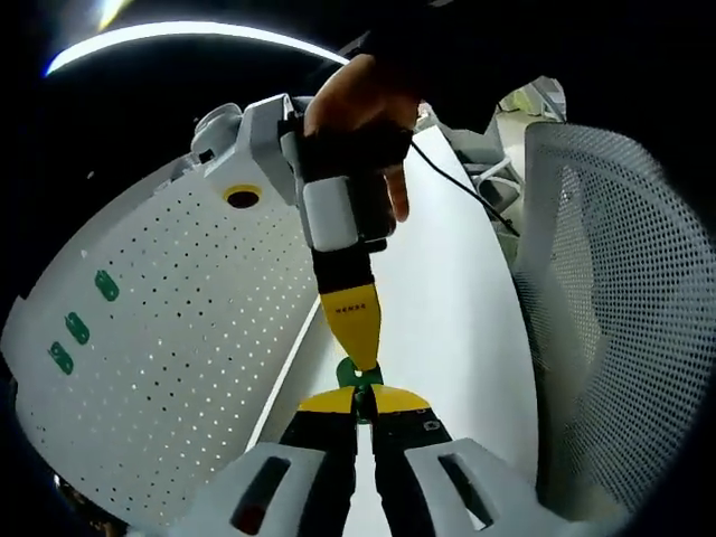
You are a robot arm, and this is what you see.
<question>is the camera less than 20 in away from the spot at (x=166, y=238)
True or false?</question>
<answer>true</answer>
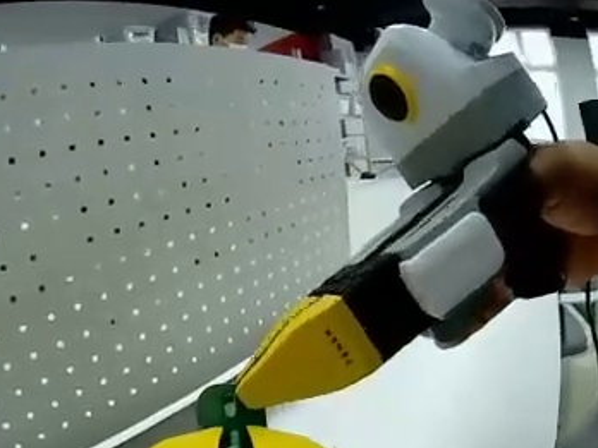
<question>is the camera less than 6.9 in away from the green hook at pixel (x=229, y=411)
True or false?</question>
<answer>true</answer>
